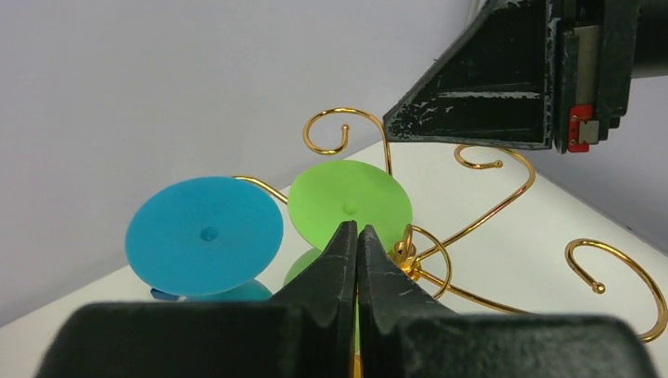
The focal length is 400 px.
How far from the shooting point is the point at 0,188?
1.494 ft

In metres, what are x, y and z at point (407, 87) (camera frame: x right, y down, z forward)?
(0.148, -0.204, 0.792)

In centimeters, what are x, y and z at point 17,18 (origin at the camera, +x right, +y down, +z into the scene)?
(-29.2, -15.7, 37.9)

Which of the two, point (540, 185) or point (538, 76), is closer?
point (538, 76)

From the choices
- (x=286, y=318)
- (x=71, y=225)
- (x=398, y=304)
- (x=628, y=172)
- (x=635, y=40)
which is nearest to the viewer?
(x=286, y=318)

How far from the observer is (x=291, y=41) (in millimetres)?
572

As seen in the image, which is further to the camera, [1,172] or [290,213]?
[1,172]

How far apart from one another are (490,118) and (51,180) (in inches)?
19.92

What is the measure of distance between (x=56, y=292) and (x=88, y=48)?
344 millimetres

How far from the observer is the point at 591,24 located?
0.14m

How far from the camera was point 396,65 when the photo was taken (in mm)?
734

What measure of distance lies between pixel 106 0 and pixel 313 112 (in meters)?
0.33

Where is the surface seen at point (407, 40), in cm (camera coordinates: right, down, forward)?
(13.4, -27.0, 71.3)

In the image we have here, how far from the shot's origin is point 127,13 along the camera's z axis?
429 mm

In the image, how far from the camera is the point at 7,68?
397 mm

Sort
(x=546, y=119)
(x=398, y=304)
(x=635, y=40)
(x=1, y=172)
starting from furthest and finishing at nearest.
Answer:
(x=1, y=172) > (x=546, y=119) > (x=635, y=40) > (x=398, y=304)

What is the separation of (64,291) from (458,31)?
806 mm

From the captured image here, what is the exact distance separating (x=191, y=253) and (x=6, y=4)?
0.35 meters

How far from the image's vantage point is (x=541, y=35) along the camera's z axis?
15.2 centimetres

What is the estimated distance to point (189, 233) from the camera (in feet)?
0.68

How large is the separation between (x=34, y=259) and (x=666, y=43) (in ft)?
2.13

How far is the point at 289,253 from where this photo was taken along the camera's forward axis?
0.61 m
